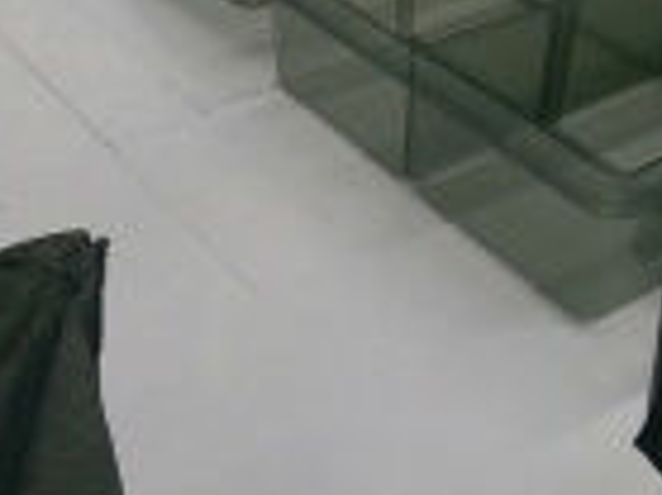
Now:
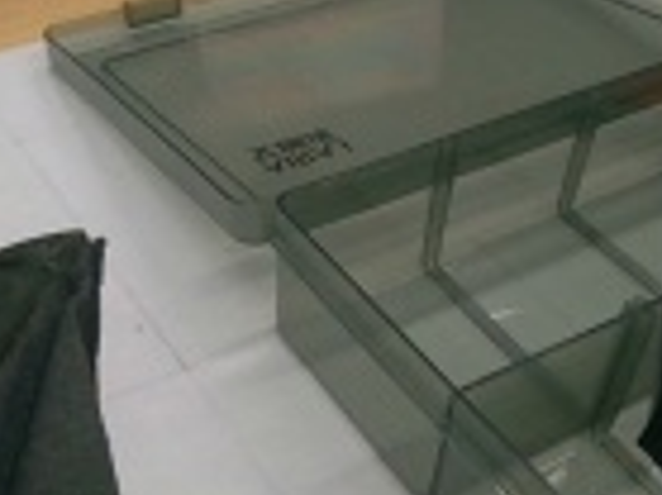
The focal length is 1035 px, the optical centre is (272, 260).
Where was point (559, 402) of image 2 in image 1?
[508, 83]
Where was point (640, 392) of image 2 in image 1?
[582, 97]
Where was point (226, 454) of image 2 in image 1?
[241, 161]
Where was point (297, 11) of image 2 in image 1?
out of view
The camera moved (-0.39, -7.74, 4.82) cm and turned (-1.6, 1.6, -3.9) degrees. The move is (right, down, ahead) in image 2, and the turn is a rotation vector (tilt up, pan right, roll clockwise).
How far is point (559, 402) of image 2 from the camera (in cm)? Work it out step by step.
Match in image 1: (508, 83)
Lens distortion: small
Without the rotation = (508, 83) rotated by (1.6, -1.6, 3.9) degrees = (491, 70)
Shift in y = 70 − 402 = -332 px
Pixels from centre = 70 − 260 = -190 px
Depth = (focal length × move down − pixels from centre × move ahead) / shift = (1035 × (-7.74) − (-190) × 4.82) / (-332) = (-8010.9 − (-915.8)) / (-332) = -7095.1 / (-332) = 21.4 cm
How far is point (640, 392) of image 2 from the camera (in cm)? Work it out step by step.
Match in image 1: (582, 97)
Lens distortion: small
Without the rotation = (582, 97) rotated by (1.6, -1.6, 3.9) degrees = (563, 89)
Shift in y = 89 − 392 = -303 px
Pixels from centre = 89 − 260 = -171 px
Depth = (focal length × move down − pixels from centre × move ahead) / shift = (1035 × (-7.74) − (-171) × 4.82) / (-303) = (-8010.9 − (-824.22)) / (-303) = -7186.68 / (-303) = 23.7 cm
